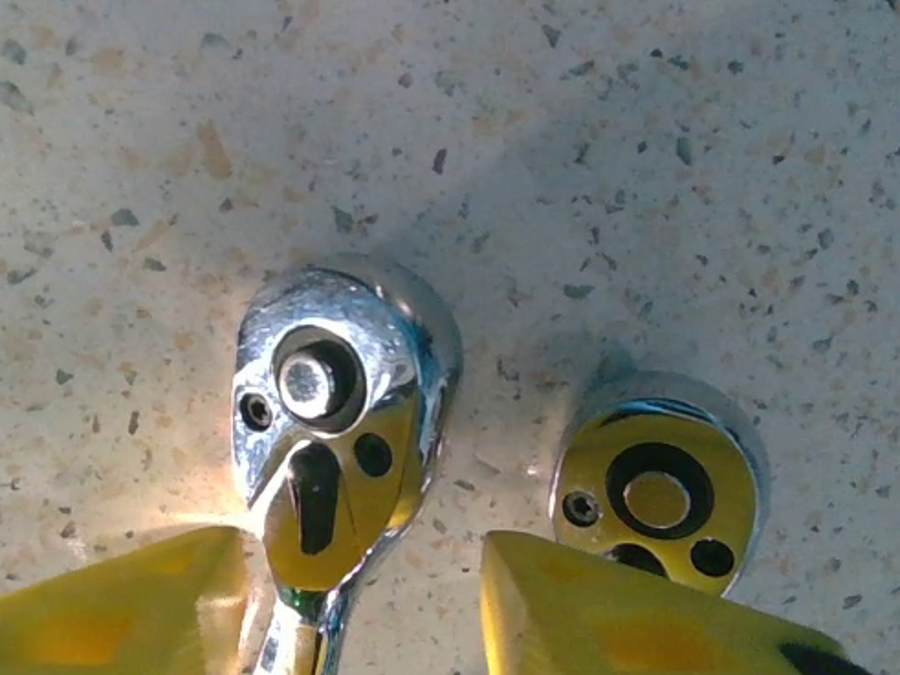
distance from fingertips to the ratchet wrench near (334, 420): 1 inch
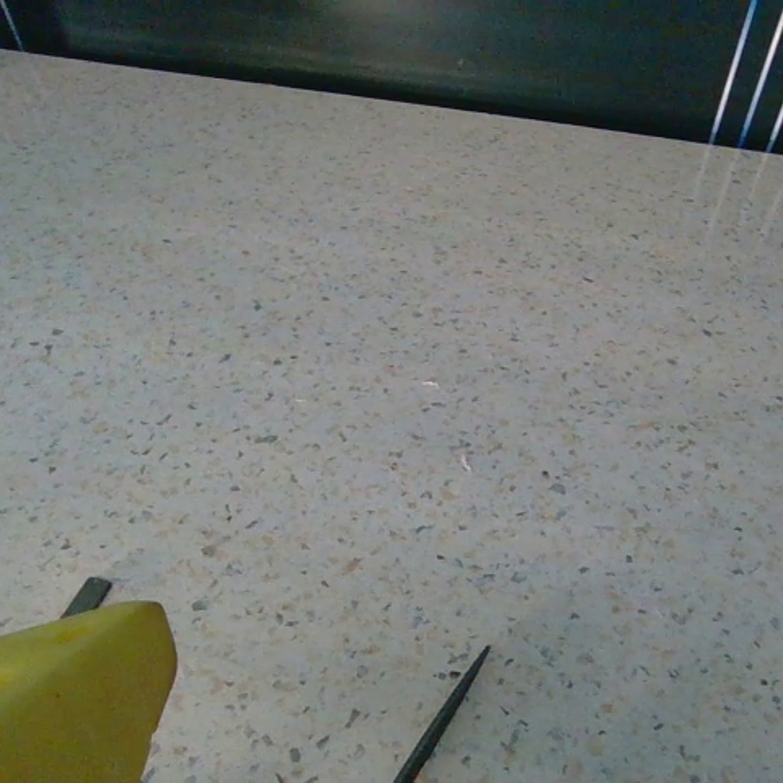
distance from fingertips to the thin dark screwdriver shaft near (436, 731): 3 inches
